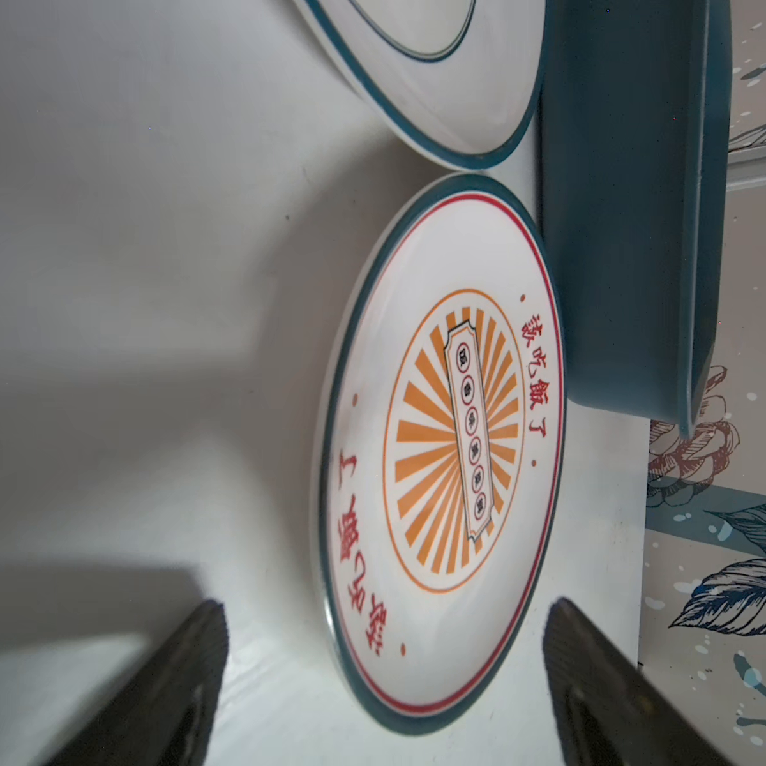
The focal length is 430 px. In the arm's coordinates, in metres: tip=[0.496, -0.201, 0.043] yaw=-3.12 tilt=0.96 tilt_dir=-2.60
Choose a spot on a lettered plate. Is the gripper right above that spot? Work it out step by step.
Lettered plate: pixel (437, 464)
Where the gripper would land: (336, 601)
Error right in the image ~ 0.066 m
Error up in the image ~ 0.016 m
Image right, in the arm's axes = (cos(yaw), sin(yaw)) = (cos(-3.12), sin(-3.12)) = (-1.000, -0.022)
Image up, in the arm's axes = (-sin(yaw), cos(yaw)) = (0.022, -1.000)
Move = error right * image right + error up * image up = 0.066 * (-1.000, -0.022) + 0.016 * (0.022, -1.000) = (-0.066, -0.017) m
Goal = tip + move = (0.496, -0.201) + (-0.066, -0.017) = (0.430, -0.218) m
Distance to move = sqrt((-0.066)**2 + (-0.017)**2) = 0.068 m
Lined up (within 0.02 m)? 0.068 >= 0.02, so no
